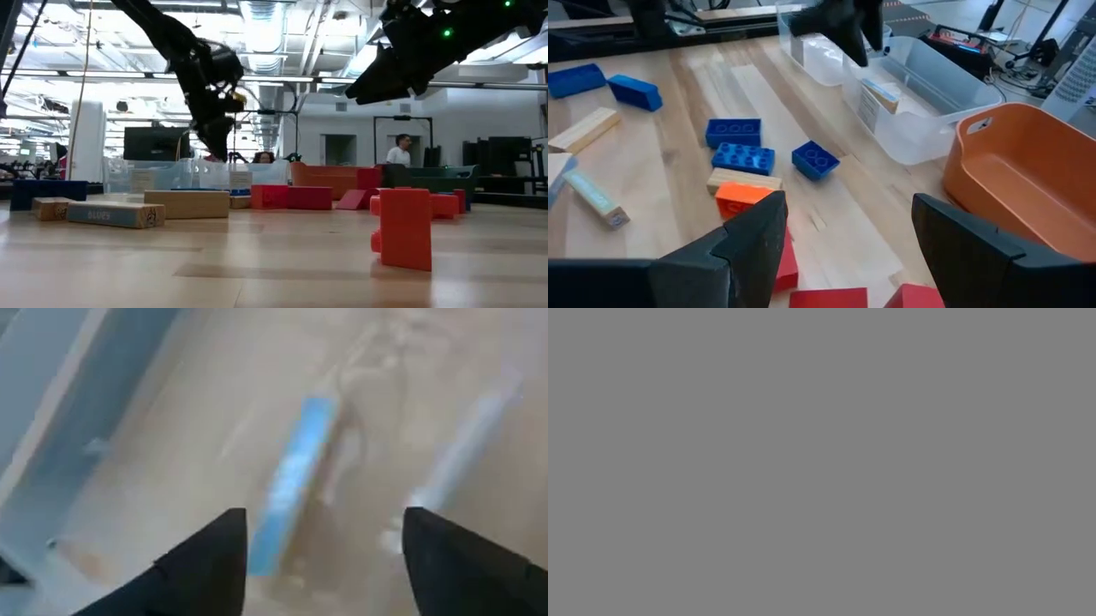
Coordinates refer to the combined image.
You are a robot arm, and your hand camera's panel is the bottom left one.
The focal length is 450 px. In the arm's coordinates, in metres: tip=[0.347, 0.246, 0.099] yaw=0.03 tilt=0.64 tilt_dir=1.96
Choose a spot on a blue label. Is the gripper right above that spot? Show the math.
Blue label: at (296, 482)
Where the gripper would land: (358, 545)
Gap right in the image: about -0.025 m
Gap up in the image: about 0.028 m
Image right, in the arm's axes = (cos(yaw), sin(yaw)) = (cos(0.03), sin(0.03)) = (1.000, 0.030)
Image up, in the arm's axes = (-sin(yaw), cos(yaw)) = (-0.030, 1.000)
Move = gap right * image right + gap up * image up = -0.025 * (1.000, 0.030) + 0.028 * (-0.030, 1.000) = (-0.026, 0.027) m
Target = tip + move = (0.347, 0.246) + (-0.026, 0.027) = (0.321, 0.273) m
Length of the move = sqrt((-0.026)^2 + 0.027^2) = 0.037 m
Lined up (within 0.02 m)? 0.037 >= 0.02, so no
